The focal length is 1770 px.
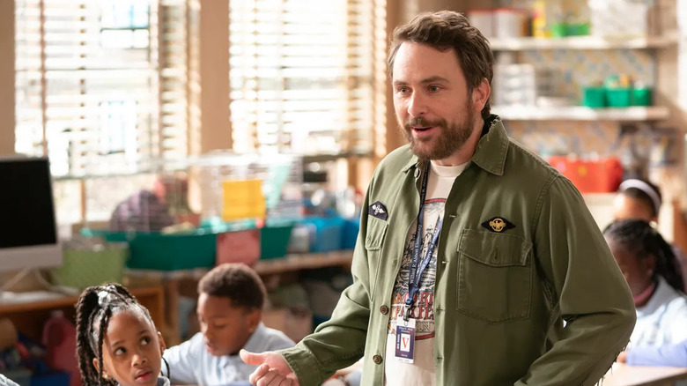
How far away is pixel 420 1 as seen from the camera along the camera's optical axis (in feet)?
33.5

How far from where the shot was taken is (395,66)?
9.98 feet

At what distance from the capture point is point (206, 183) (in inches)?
325

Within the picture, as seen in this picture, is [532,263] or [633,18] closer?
[532,263]

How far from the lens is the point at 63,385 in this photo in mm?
6950

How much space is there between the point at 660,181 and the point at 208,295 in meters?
4.84

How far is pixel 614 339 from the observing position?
284cm

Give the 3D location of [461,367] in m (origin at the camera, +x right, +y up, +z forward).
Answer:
(0.19, -0.29, 2.93)

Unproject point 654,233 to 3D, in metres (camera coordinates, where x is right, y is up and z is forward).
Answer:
(1.07, -0.14, 6.09)

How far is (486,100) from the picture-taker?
10.3 ft

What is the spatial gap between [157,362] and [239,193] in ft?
14.4

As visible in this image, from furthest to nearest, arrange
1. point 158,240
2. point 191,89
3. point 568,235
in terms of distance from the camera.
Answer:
point 191,89 → point 158,240 → point 568,235

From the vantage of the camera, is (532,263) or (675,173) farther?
(675,173)

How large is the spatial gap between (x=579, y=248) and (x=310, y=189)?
6.32 meters

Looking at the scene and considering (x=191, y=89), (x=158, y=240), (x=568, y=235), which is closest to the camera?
(x=568, y=235)

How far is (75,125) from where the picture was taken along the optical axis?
8.07 m

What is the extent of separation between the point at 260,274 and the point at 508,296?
569 centimetres

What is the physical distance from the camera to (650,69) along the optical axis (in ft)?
32.0

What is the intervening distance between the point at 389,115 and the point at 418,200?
7185 millimetres

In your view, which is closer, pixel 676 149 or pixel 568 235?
pixel 568 235

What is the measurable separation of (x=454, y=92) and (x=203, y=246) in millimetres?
4691

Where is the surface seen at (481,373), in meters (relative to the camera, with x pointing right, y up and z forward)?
(0.23, -0.30, 2.95)

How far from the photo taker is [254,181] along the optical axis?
8.05 meters
